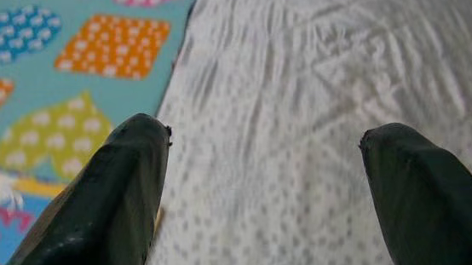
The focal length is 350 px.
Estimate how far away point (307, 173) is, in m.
0.38
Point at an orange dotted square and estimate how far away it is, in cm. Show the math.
Pixel: (112, 45)
Opposite edges: (68, 42), (158, 51)
Size in pixels = sqrt((158 - 68)**2 + (51 - 42)**2) = 90 px
Real size ~ 13.0 cm
Depth = focal length * real size / size in pixels = 350 * 13.0 / 90 = 50.6 cm
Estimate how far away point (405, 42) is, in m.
0.56
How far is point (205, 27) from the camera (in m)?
0.55
